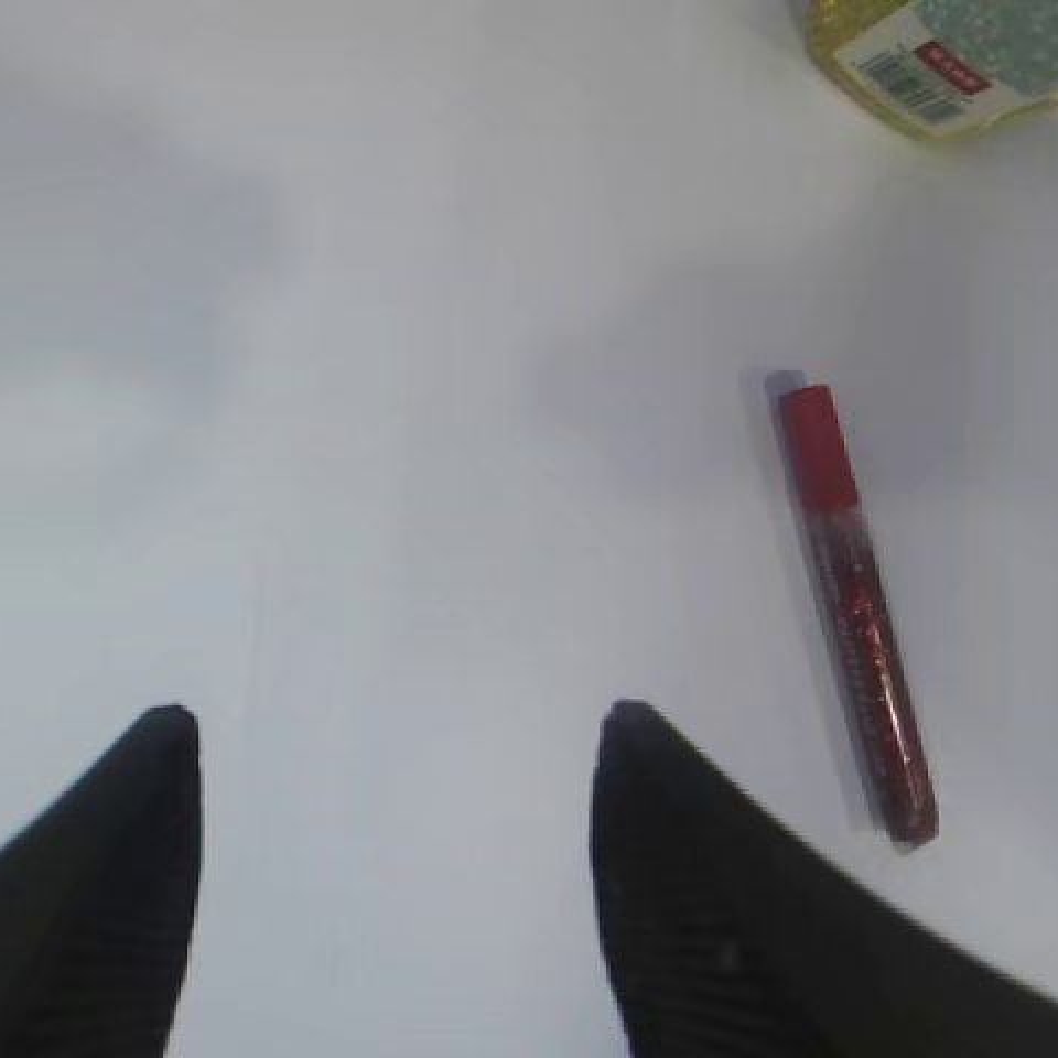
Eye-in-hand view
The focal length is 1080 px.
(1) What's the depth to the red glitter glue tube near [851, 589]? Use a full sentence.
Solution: Relative to the camera, the red glitter glue tube near [851, 589] sits at a depth of 28.4 cm.
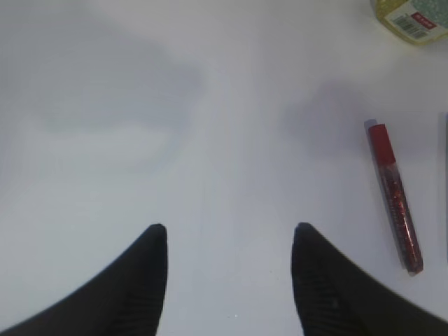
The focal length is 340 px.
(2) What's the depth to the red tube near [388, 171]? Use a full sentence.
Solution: Relative to the camera, the red tube near [388, 171] sits at a depth of 28.0 cm.
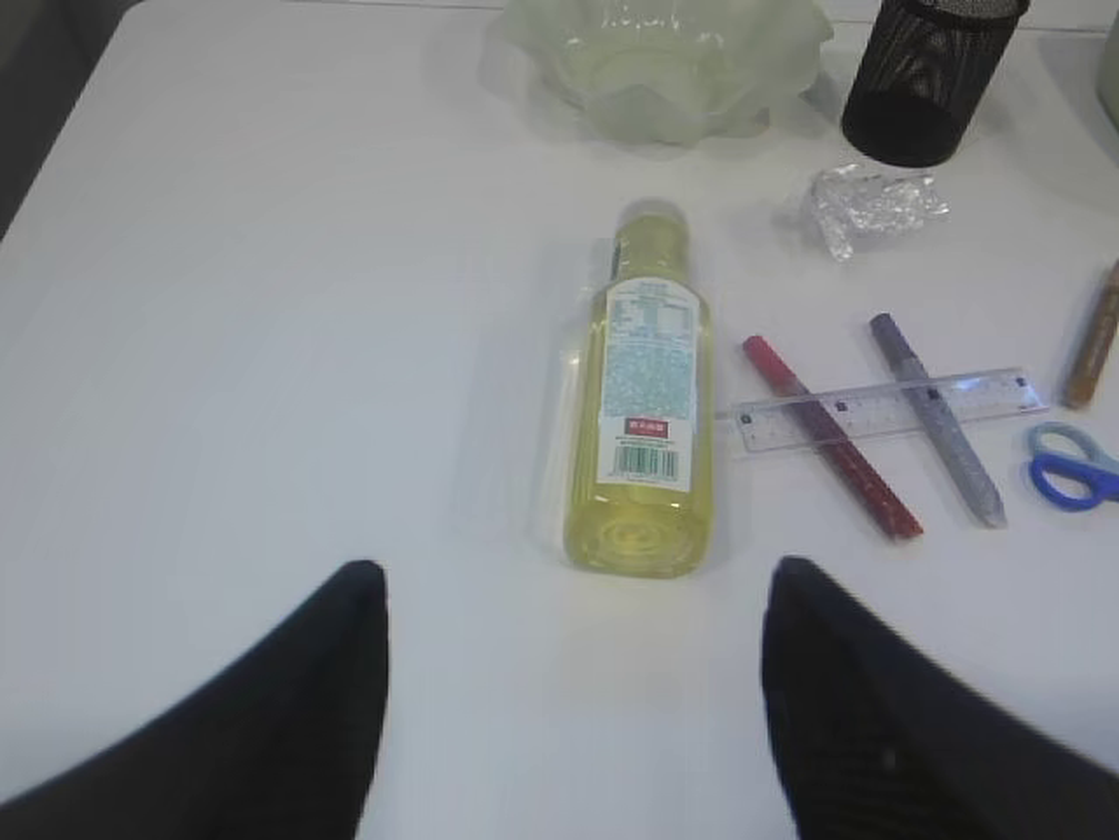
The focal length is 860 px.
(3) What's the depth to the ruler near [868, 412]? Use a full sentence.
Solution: Relative to the camera, the ruler near [868, 412] sits at a depth of 43.5 cm.
